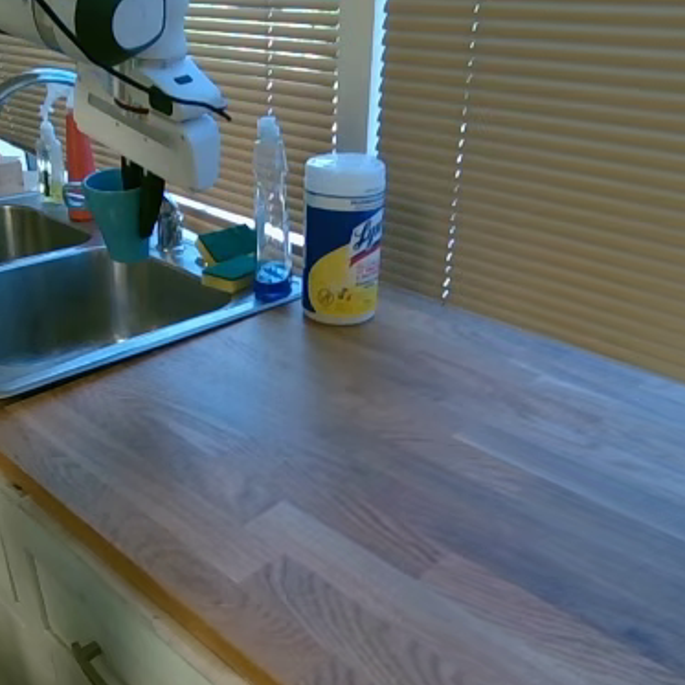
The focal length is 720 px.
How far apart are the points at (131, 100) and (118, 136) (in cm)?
7.8
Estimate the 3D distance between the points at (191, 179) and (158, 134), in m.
0.061
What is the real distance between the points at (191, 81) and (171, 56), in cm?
3.0
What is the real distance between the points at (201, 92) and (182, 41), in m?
0.052
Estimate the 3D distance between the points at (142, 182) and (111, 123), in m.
0.069
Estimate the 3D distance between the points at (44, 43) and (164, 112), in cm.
12.5
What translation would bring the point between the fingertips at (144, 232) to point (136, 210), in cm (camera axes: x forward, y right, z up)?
-2.9, -0.3, 1.8
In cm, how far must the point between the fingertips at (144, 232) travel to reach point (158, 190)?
6.7
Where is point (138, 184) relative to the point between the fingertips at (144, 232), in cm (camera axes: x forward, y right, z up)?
-5.5, 0.4, 4.0
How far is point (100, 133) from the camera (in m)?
0.826
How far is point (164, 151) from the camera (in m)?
0.774
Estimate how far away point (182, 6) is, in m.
0.695
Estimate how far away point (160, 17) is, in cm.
65.5
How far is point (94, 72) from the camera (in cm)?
78.7
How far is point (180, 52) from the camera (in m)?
0.725
